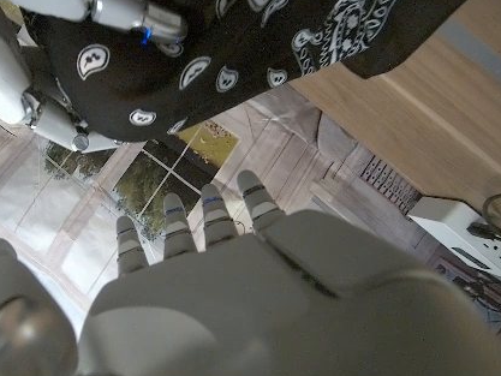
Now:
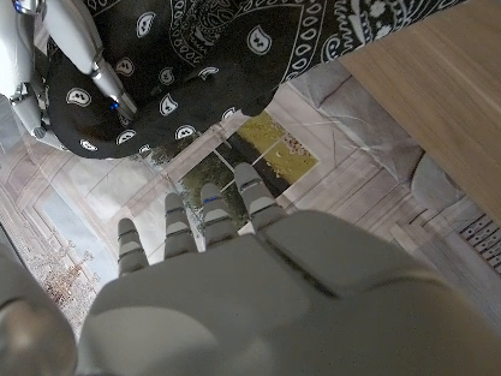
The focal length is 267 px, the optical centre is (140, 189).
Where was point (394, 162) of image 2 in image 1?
[301, 126]
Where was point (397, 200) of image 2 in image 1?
[309, 160]
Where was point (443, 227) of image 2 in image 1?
[348, 175]
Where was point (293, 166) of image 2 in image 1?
[218, 149]
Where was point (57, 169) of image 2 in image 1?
out of view
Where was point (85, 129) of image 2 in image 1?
moved
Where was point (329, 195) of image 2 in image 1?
[255, 169]
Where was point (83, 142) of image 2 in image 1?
moved
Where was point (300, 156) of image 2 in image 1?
[223, 138]
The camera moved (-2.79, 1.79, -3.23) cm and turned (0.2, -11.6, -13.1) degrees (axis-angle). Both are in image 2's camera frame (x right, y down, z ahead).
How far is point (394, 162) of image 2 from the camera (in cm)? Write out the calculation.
Match in image 1: (301, 126)
Lens distortion: small, but non-square pixels can throw off triangulation
Depth ≈ 47.3 cm
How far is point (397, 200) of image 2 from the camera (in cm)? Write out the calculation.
Match in image 1: (309, 160)
Lens distortion: small
With the camera's turn undone = (309, 160) rotated by (-0.2, 11.6, 13.1) degrees = (399, 209)
Shift in y = 209 - 200 = 9 px, too small to triangulate
Depth ≈ 46.8 cm
